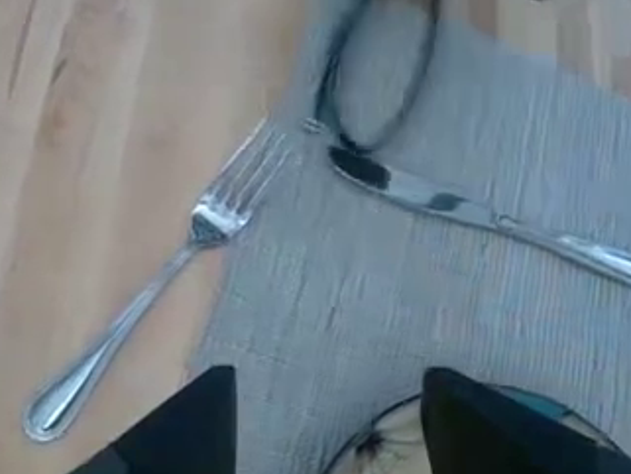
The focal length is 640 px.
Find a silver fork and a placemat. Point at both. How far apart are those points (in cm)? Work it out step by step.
Silver fork: pixel (227, 203), depth: about 34.5 cm
Placemat: pixel (376, 294), depth: about 35.2 cm
Gap across the image: about 9.5 cm
Depth gap = 35.2 - 34.5 = 0.7 cm
Distance = sqrt(gap across the image^2 + depth gap^2) = sqrt(9.5^2 + 0.7^2) = 9.5 cm
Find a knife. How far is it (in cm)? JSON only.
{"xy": [401, 187], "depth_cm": 37.4}
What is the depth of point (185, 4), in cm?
37.7
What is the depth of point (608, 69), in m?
0.446
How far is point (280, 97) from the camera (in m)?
0.374
